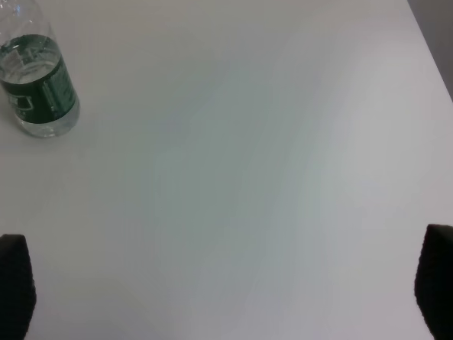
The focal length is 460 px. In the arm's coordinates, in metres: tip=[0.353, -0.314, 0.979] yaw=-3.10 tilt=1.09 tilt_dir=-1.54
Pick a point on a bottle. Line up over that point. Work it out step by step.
Bottle: pixel (36, 80)
Spot straight below the gripper: below the picture
Offset right in the picture ≈ -0.142 m
Offset up in the picture ≈ 0.232 m
Picture right, in the arm's axes = (cos(yaw), sin(yaw)) = (cos(-3.10), sin(-3.10)) = (-0.999, -0.042)
Picture up, in the arm's axes = (-sin(yaw), cos(yaw)) = (0.042, -0.999)
Move = offset right × picture right + offset up × picture up = -0.142 × (-0.999, -0.042) + 0.232 × (0.042, -0.999) = (0.152, -0.226) m
Goal = tip + move = (0.353, -0.314) + (0.152, -0.226) = (0.505, -0.540) m
Distance to move = √(0.152² + (-0.226)²) = 0.272 m
Lined up to begin with (within 0.02 m)? 0.272 ≥ 0.02, so no
